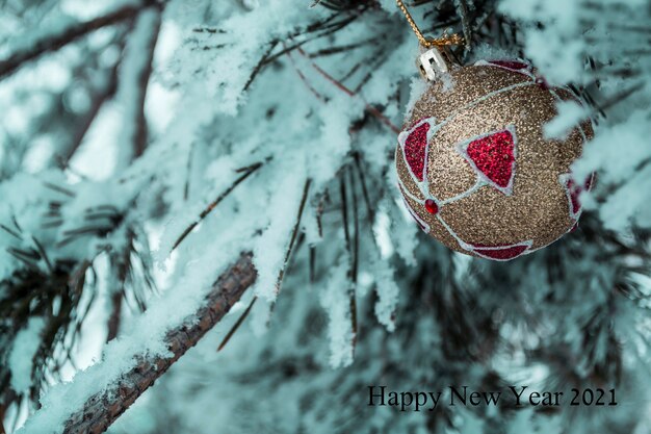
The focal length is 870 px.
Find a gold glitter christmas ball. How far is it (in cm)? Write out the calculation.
Pixel: (491, 161)
Endpoints: (462, 68), (518, 255)
Size in pixels = √((518 − 462)² + (255 − 68)²) = 195 px
Real size ≈ 6.0 cm
Distance = focal length × real size ÷ size in pixels = 870 × 6.0 ÷ 195 = 26.8 cm
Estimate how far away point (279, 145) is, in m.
0.356
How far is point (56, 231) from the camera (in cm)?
38.8
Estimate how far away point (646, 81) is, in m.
0.234
